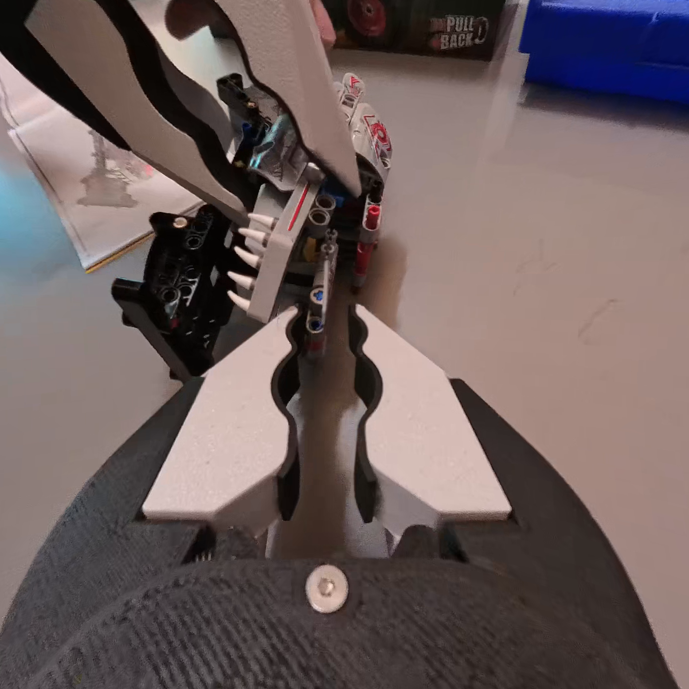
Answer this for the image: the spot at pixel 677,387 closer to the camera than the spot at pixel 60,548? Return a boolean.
false
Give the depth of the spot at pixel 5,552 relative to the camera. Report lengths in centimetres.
The depth is 15.1 centimeters.
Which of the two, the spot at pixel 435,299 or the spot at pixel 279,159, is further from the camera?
The spot at pixel 435,299 is farther.
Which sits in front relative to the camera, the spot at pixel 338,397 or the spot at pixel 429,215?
The spot at pixel 338,397.
